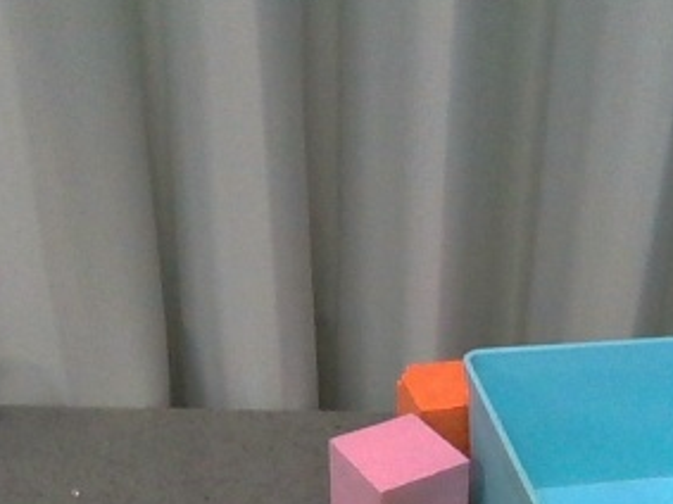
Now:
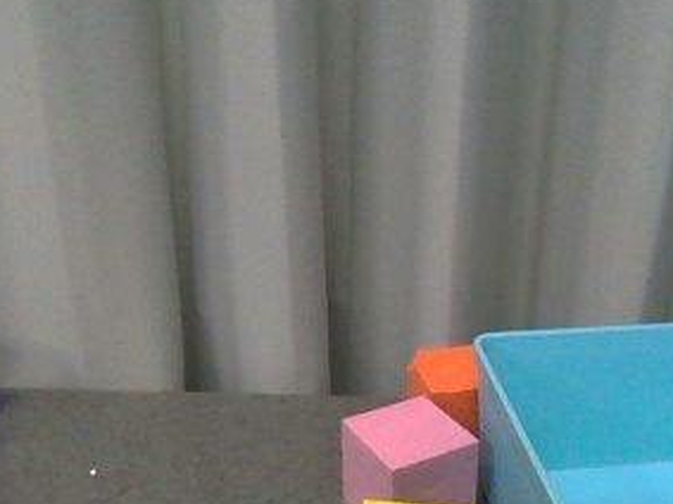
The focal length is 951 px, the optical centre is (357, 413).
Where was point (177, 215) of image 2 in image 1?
[160, 227]
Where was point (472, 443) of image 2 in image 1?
[462, 462]
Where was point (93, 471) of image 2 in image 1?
[76, 492]
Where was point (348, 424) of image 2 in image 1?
[336, 444]
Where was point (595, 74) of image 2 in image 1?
[585, 83]
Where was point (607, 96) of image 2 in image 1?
[597, 104]
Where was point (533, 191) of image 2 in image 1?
[523, 201]
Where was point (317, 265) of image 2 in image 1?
[304, 277]
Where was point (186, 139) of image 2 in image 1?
[169, 150]
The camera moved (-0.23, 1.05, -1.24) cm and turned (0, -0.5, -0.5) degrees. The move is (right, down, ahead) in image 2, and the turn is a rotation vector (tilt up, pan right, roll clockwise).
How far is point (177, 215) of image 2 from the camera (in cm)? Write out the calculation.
Match in image 1: (160, 227)
Lens distortion: small
Corrected for the turn = (160, 227) rotated by (0, 0.5, 0.5) degrees = (170, 226)
Shift in y = 226 - 215 = 11 px
Pixels from centre = 226 - 413 = -187 px
Depth = (focal length * move down - pixels from centre * move ahead) / shift = (951 * 1.05 - (-187) * (-1.24)) / 11 = (998.55 - 231.88) / 11 = 766.67 / 11 = 69.7 cm
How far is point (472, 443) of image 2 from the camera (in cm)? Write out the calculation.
Match in image 1: (462, 462)
Lens distortion: small
Corrected for the turn = (462, 462) rotated by (0, 0.5, 0.5) degrees = (470, 463)
Shift in y = 463 - 443 = 20 px
Pixels from centre = 463 - 413 = 50 px
Depth = (focal length * move down - pixels from centre * move ahead) / shift = (951 * 1.05 - 50 * (-1.24)) / 20 = (998.55 - (-62)) / 20 = 1060.55 / 20 = 53.0 cm
